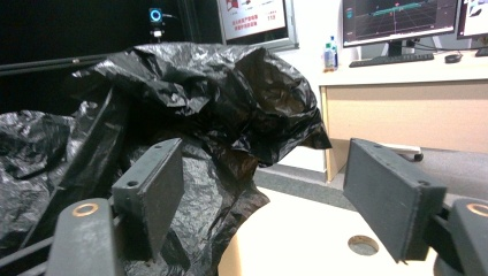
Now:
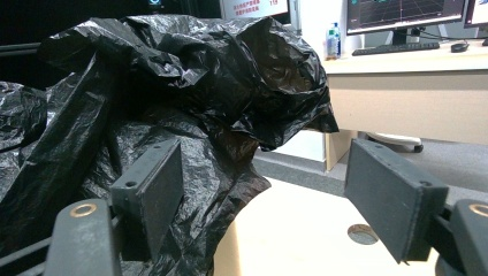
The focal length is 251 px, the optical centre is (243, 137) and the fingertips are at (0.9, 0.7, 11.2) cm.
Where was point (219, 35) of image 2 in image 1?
[218, 67]
